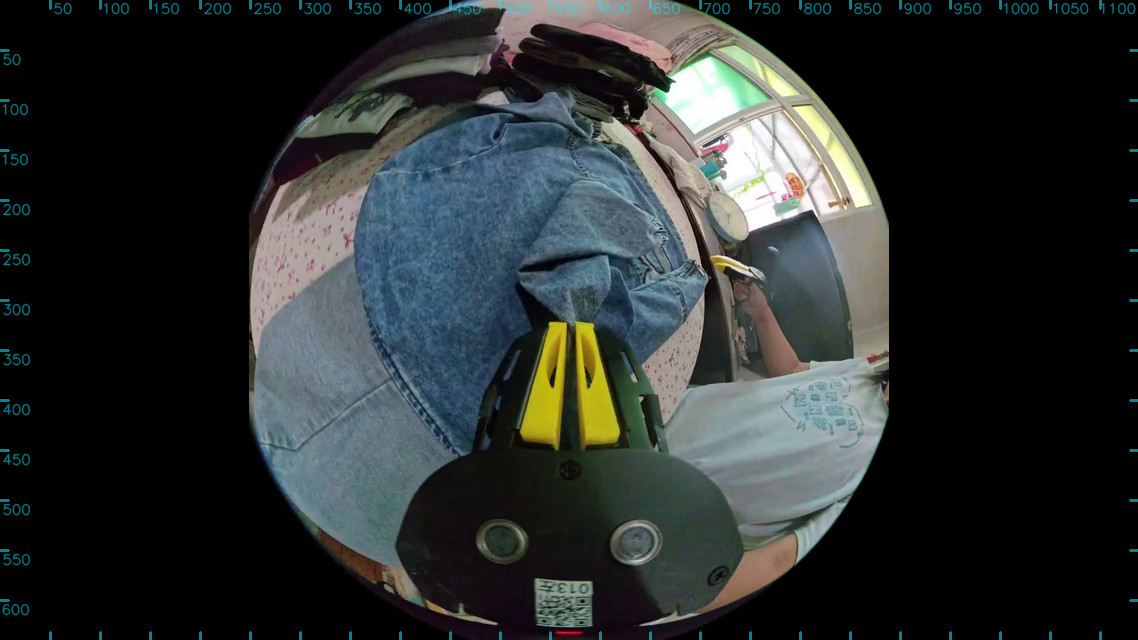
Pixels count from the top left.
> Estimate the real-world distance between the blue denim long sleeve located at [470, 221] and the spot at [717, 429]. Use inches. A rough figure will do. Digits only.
20
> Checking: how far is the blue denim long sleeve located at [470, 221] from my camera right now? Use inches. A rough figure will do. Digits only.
7
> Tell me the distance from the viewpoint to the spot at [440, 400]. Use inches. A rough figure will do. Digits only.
5
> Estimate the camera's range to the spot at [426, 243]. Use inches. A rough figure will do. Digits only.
6
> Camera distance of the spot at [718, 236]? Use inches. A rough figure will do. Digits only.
30
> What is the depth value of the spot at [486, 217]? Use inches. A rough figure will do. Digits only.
7
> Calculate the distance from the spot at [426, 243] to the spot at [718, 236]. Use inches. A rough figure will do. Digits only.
47
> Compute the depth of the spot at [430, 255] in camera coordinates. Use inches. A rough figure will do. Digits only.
6
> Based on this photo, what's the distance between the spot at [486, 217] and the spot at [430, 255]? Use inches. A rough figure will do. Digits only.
3
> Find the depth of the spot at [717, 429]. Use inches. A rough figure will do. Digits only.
10
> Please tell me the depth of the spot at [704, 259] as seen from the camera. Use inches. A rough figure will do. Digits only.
23
